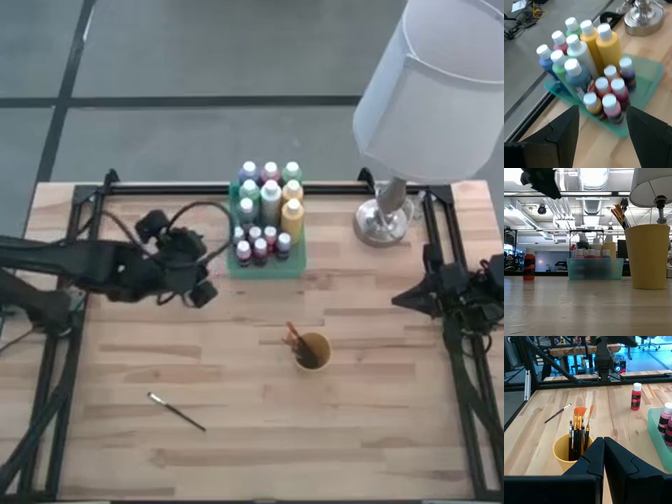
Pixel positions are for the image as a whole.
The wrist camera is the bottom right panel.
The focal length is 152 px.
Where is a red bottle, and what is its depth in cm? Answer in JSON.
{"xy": [635, 396], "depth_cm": 54.1}
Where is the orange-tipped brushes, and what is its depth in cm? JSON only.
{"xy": [579, 431], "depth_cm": 31.6}
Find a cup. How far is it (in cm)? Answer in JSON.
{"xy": [565, 454], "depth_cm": 33.5}
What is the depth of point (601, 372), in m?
0.76
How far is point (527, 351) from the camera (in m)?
0.68
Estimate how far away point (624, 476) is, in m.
0.06
